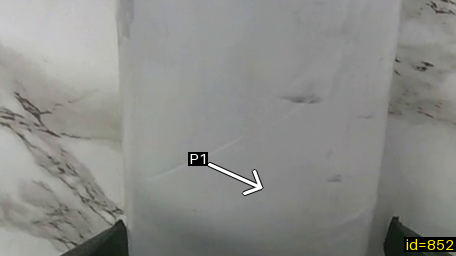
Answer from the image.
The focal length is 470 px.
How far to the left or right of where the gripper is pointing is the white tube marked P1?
0.2 cm to the right.

